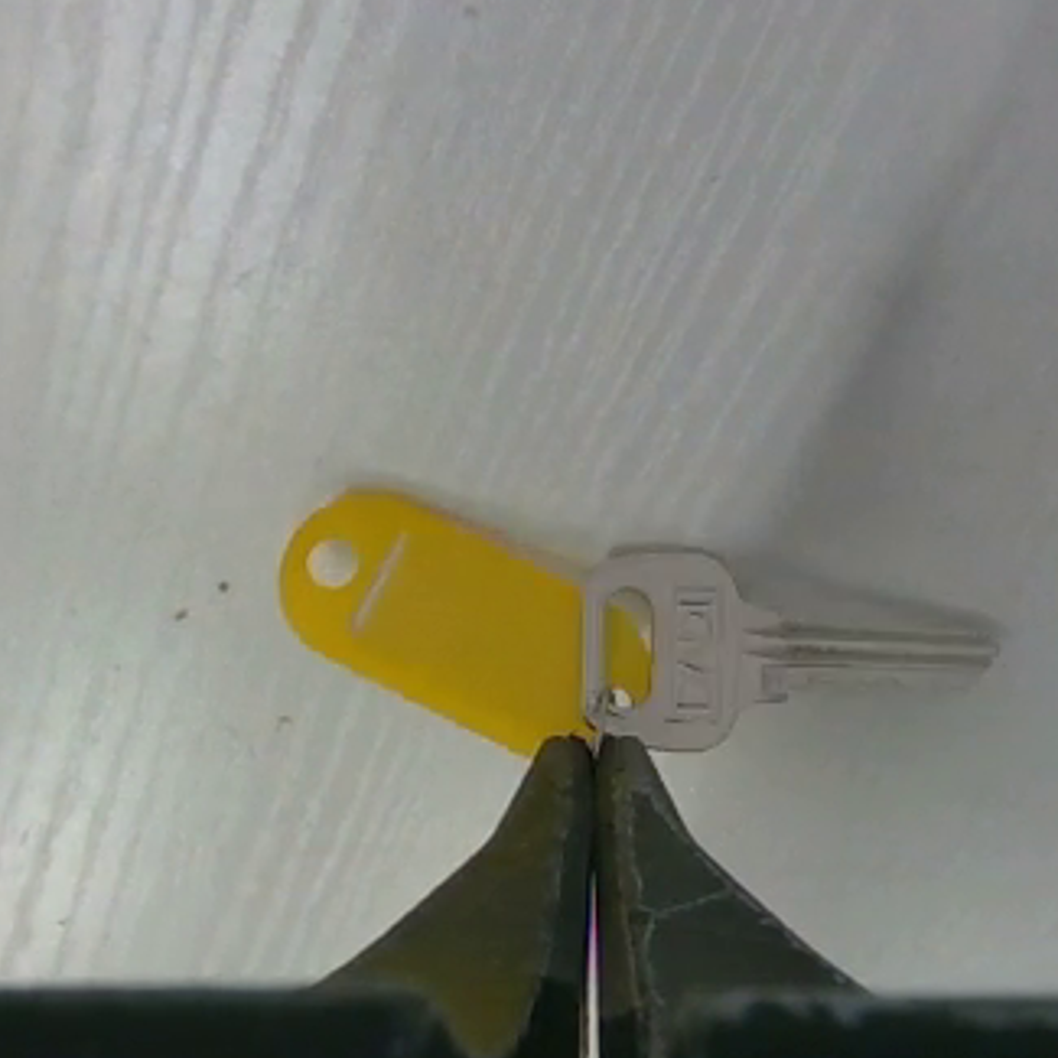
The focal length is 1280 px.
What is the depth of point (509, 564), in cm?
16.0
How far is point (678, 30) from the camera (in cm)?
13.1
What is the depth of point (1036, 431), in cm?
14.9
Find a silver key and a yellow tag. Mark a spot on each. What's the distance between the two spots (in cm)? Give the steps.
Silver key: at (724, 652), depth ≈ 16.0 cm
Yellow tag: at (398, 594), depth ≈ 16.1 cm
Offset in the image plane ≈ 4.2 cm
Depth offset = 16.1 - 16.0 = 0.1 cm
Straight-line distance = √(offset in the image plane² + depth offset²) = √(4.2² + 0.1²) = 4.2 cm
